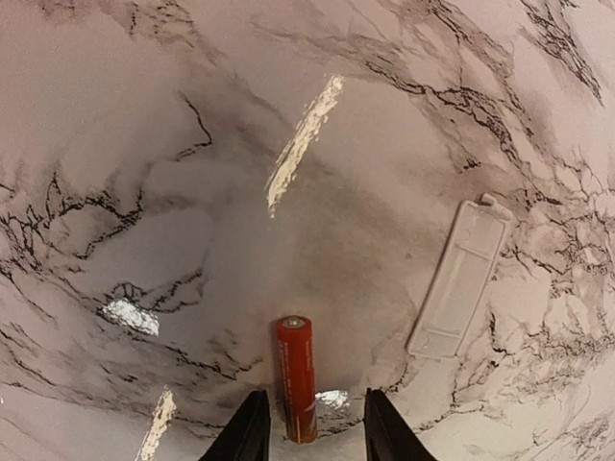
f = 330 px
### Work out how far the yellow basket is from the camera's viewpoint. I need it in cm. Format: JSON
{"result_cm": null}

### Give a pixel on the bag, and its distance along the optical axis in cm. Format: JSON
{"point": null, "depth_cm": null}

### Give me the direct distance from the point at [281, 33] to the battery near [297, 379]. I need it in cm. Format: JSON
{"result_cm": 10.0}

